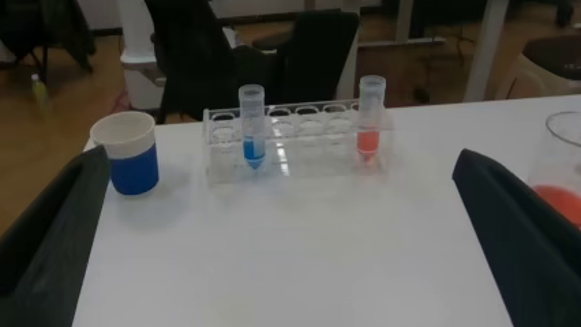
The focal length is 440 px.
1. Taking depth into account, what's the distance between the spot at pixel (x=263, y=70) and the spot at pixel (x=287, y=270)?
1.02 meters.
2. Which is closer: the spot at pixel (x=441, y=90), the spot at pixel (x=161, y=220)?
The spot at pixel (x=161, y=220).
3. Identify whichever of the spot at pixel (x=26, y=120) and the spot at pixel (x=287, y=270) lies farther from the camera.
The spot at pixel (x=26, y=120).
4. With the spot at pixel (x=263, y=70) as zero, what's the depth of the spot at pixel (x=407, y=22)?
1.45 meters.
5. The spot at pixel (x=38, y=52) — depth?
2.91 meters.
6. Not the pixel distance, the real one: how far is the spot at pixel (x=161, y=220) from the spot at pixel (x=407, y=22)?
2.66 meters.
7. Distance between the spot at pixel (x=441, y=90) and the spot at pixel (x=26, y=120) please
2.15 meters.
